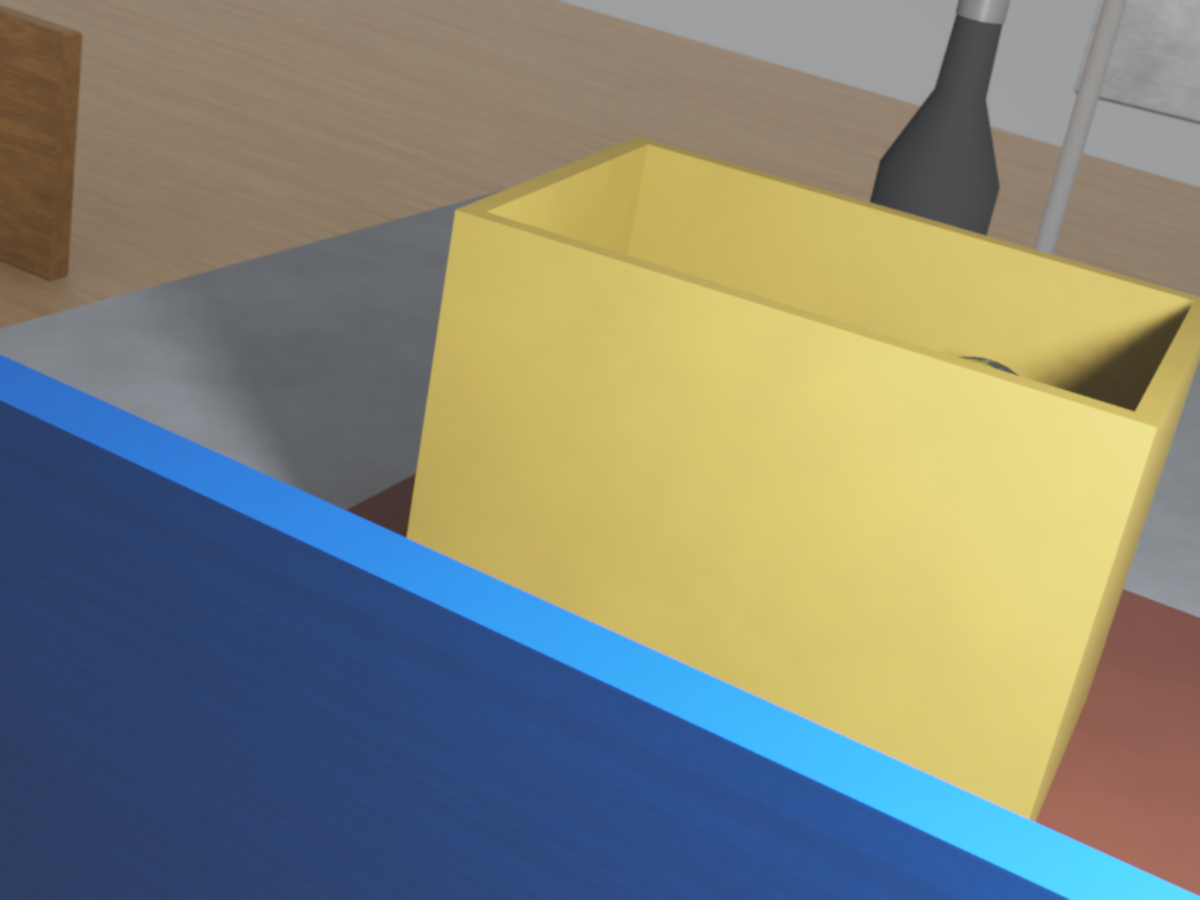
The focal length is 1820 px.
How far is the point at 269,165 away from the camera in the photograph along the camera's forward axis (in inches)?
149.72

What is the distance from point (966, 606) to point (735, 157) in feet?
12.848

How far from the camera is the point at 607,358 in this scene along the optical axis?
76.6 cm

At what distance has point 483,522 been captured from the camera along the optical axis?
0.817m

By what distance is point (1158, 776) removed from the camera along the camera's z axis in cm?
88.2

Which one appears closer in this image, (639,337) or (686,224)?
(639,337)

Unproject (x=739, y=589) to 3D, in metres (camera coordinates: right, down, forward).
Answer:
(0.059, 0.059, 0.774)

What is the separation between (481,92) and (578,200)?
3.940 m

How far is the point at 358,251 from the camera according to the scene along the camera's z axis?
1.381m

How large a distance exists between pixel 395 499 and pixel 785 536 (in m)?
0.317

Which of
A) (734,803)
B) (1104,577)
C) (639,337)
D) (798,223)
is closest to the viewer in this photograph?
(734,803)

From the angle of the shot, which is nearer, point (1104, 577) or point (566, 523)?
point (1104, 577)

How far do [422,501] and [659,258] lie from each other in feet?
0.682

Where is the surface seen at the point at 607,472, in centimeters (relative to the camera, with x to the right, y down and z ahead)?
(0.3, 1.0, 78.2)

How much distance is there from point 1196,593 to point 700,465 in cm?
45.5

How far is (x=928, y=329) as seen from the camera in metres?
0.903

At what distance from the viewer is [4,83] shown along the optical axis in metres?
2.919

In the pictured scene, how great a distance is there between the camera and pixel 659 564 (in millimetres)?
786

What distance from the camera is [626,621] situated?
802 mm

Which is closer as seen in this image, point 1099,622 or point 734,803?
point 734,803

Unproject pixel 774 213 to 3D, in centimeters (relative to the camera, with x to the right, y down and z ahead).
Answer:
(8.8, -11.9, 91.8)

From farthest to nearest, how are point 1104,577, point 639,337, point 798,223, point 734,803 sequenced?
point 798,223 → point 639,337 → point 1104,577 → point 734,803

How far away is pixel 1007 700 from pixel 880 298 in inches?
9.72
